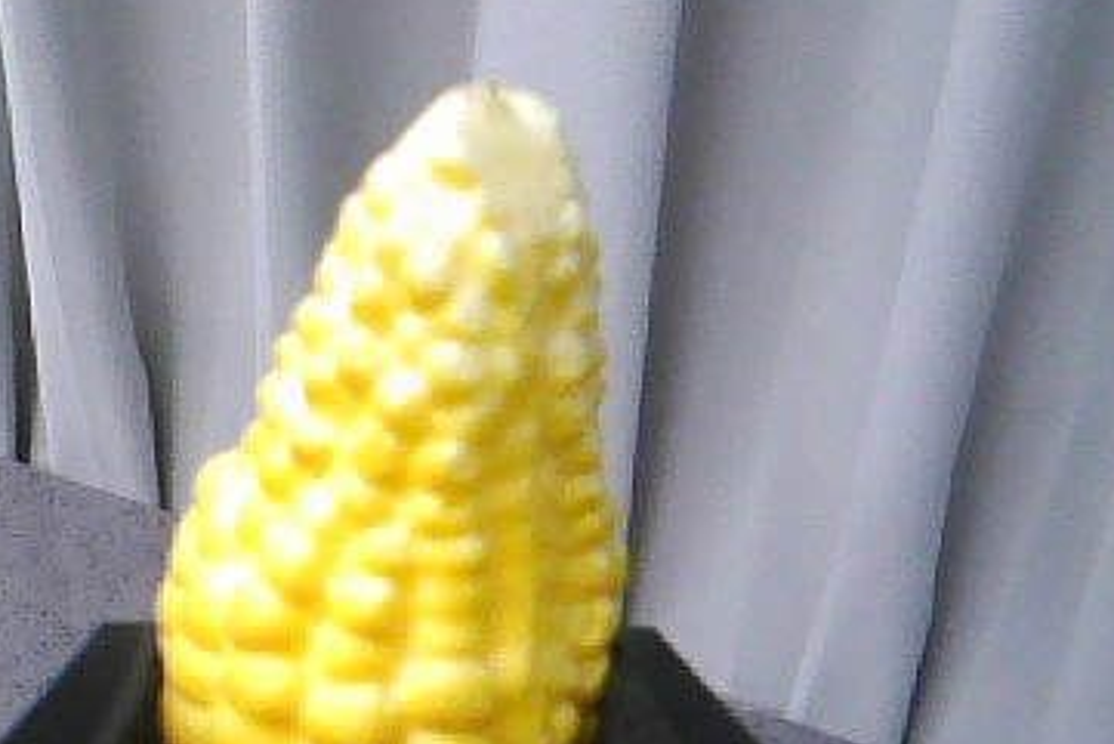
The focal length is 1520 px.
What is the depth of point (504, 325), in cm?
9.4
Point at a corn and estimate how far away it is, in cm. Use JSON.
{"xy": [393, 588], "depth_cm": 9.4}
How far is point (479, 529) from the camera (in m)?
0.095
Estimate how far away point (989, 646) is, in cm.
61.5
